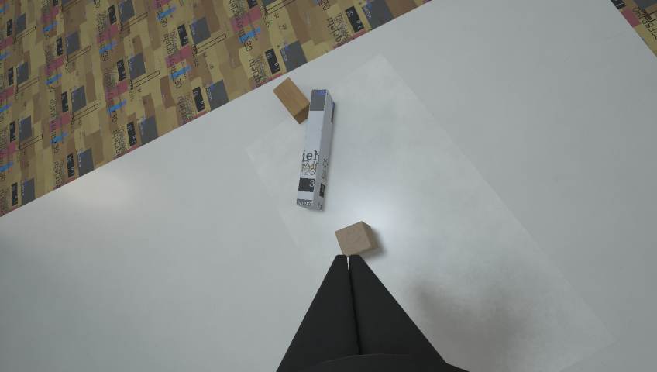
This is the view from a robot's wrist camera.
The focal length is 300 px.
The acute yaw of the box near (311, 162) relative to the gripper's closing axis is 82 deg.
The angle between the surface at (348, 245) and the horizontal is 0 deg.
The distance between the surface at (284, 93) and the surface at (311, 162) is 0.109 m.
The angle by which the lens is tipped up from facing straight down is 19 deg.
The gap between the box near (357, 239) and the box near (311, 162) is 0.044 m.
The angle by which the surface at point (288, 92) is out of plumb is 90 deg.
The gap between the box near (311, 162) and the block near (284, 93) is 0.005 m.
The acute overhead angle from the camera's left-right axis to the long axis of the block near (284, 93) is 54 deg.
